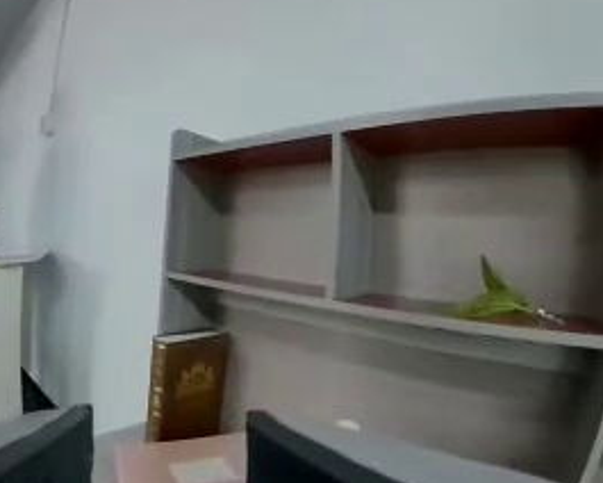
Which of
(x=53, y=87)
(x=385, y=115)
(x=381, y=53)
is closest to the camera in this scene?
(x=385, y=115)

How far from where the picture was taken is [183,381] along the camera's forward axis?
21.92 inches

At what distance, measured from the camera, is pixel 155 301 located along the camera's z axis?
78.5cm

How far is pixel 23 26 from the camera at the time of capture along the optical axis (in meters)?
1.663

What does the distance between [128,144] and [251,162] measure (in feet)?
1.684

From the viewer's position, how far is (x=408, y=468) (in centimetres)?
7.7

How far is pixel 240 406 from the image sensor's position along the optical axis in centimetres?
63.7

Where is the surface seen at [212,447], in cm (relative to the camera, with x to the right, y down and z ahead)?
(-12.5, 34.2, 50.8)

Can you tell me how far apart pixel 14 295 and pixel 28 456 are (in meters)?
1.124

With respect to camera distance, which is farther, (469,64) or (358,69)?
(358,69)

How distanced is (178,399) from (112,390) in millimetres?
498

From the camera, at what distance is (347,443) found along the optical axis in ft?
0.302

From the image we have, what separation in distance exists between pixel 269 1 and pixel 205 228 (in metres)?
0.498

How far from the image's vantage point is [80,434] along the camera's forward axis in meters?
0.081

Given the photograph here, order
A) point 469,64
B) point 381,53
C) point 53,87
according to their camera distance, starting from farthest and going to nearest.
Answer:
point 53,87
point 381,53
point 469,64

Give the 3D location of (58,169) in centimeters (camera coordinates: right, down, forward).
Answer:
(-96.9, -31.0, 114.4)

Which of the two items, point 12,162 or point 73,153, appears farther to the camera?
point 12,162

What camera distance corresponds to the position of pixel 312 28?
23.78 inches

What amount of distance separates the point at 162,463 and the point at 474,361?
1.508 ft

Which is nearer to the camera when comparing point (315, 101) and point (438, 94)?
point (438, 94)

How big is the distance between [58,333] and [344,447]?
1398 mm

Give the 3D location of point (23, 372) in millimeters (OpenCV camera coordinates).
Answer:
(-1349, 698, 1282)

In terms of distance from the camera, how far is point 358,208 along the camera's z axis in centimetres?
48.0
